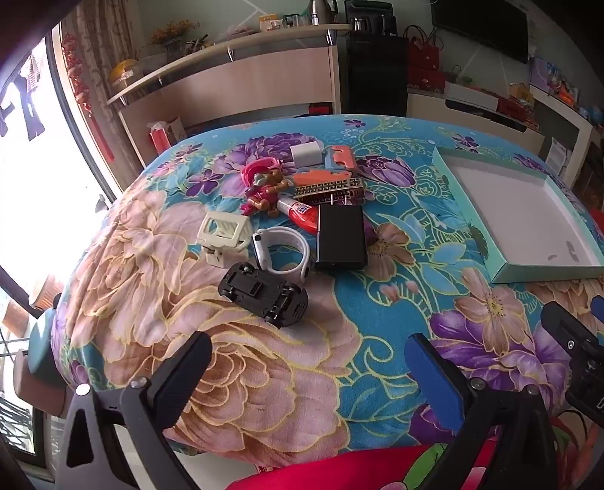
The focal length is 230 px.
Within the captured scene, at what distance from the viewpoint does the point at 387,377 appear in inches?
5.64

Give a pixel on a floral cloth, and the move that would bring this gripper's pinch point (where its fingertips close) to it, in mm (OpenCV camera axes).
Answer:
[264,357], offset (-32, 35, 33)

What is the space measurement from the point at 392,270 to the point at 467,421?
0.519ft

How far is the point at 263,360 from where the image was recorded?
162 mm

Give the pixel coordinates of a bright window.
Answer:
[22, 210]

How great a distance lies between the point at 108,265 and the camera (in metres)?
0.236

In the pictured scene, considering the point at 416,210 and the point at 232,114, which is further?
the point at 232,114

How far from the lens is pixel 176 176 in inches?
13.93

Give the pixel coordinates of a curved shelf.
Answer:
[226, 49]

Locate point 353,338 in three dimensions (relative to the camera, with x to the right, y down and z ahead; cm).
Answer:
(3.5, 5.5, 16.5)

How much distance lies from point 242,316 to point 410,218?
199mm

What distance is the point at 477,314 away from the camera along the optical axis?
0.518ft

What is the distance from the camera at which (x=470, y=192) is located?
25.4 cm

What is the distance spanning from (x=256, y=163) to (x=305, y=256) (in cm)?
21.2

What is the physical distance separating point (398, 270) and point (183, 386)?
0.184 metres

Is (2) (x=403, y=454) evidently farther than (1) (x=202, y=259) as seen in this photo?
No

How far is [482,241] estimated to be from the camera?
0.608 ft

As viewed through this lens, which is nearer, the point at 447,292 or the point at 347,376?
the point at 347,376

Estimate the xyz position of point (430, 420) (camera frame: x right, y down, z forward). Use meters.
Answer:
(0.087, 0.109, 0.118)

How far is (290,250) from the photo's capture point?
0.222 m
